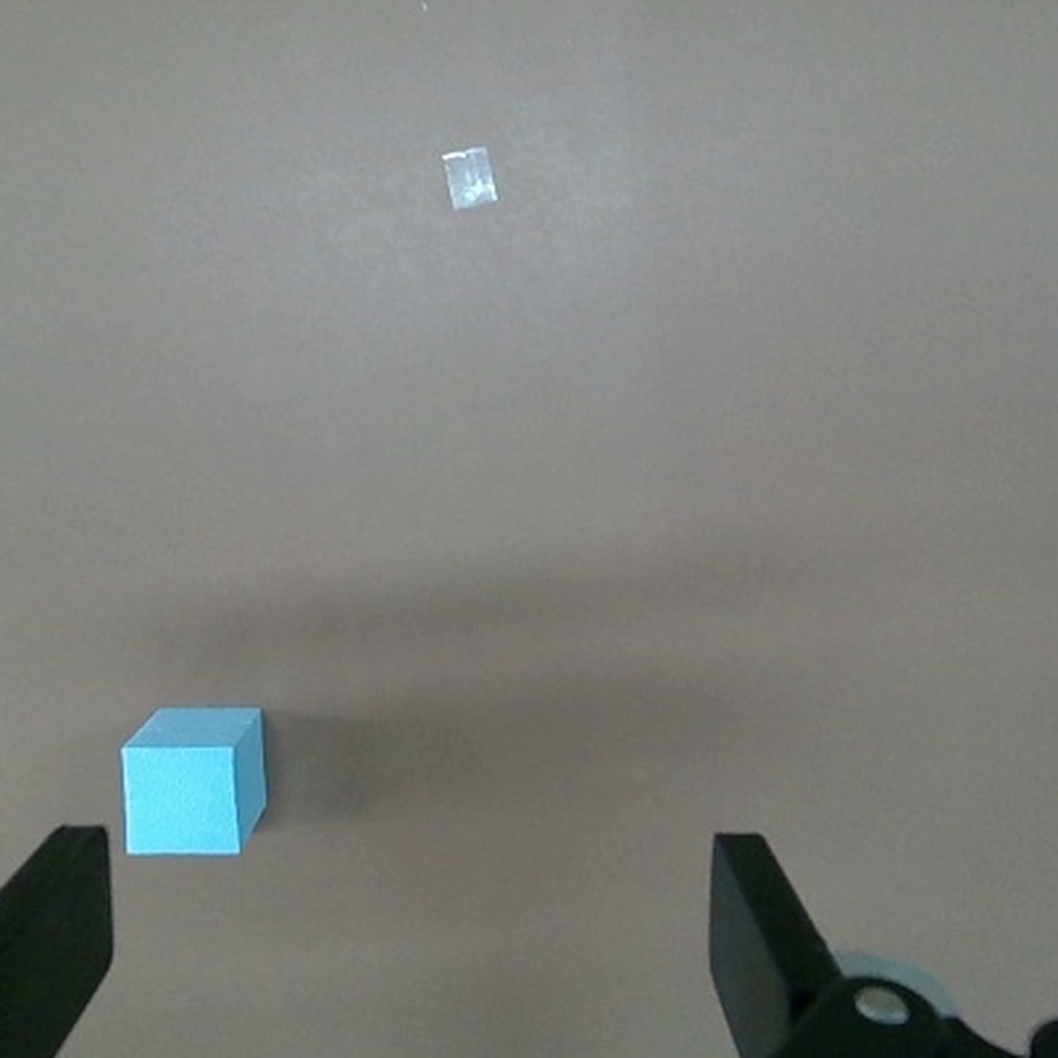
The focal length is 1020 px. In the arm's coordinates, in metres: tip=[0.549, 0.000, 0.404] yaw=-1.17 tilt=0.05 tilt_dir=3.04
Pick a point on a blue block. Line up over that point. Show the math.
Blue block: at (193, 769)
Spot straight below the gripper: (479, 481)
Offset right in the picture: about -0.150 m
Offset up in the picture: about -0.141 m
Picture right, in the arm's axes = (cos(yaw), sin(yaw)) = (cos(-1.17), sin(-1.17)) = (0.390, -0.921)
Picture up, in the arm's axes = (-sin(yaw), cos(yaw)) = (0.921, 0.390)
Move = offset right * picture right + offset up * picture up = -0.150 * (0.390, -0.921) + (-0.141) * (0.921, 0.390) = (-0.188, 0.083) m
Target = tip + move = (0.549, 0.000) + (-0.188, 0.083) = (0.361, 0.083) m
Distance to move = sqrt((-0.188)^2 + 0.083^2) = 0.206 m
Lined up before moving (within 0.02 m)? 0.206 >= 0.02, so no
